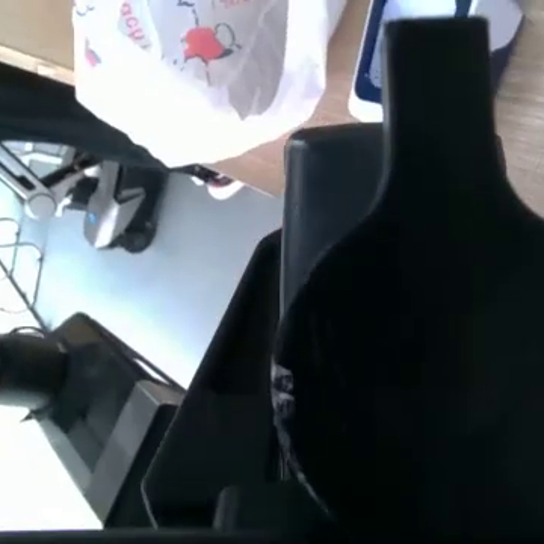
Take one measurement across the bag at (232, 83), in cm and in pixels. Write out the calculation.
Actual size: about 23.0 cm
Edges: (76, 83), (324, 83)
Apparent size = 324 - 76 = 248 px
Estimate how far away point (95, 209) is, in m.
2.079
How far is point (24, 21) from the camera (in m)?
0.707
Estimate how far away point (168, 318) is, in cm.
204.7
